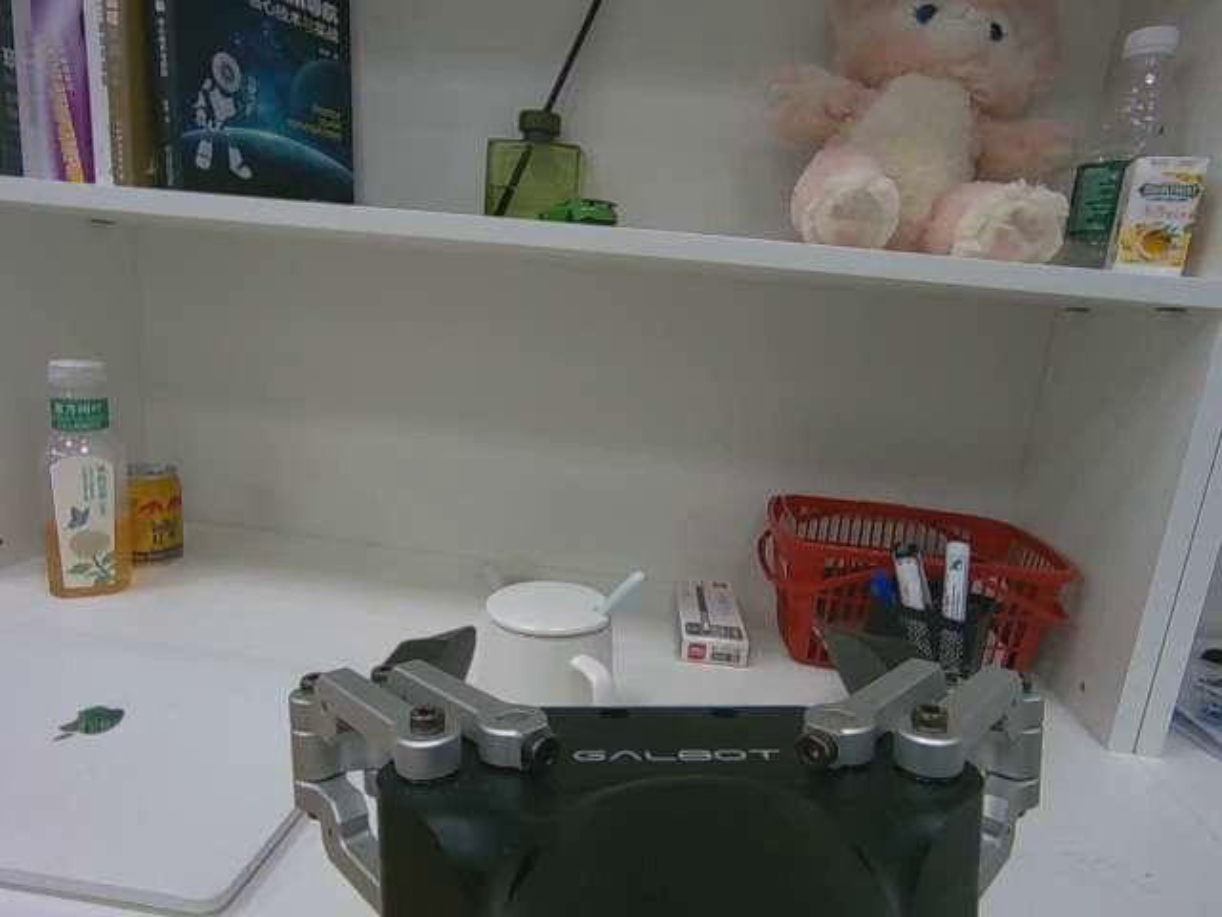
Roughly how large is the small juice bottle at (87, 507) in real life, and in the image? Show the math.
True size ≈ 20.4 cm
Opposite edges: (84, 361), (89, 594)
Apparent size = √((89 − 84)² + (594 − 361)²) = 233 px
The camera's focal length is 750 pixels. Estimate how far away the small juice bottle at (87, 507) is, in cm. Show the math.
Distance = focal length × true size / apparent size = 750 × 20.4 / 233 = 65.7 cm
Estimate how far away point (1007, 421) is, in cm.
75.4
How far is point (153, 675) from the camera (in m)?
0.518
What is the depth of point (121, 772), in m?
0.419
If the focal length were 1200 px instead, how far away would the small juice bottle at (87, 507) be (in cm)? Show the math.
Distance = focal length × true size / apparent size = 1200 × 20.4 / 233 = 105.1 cm
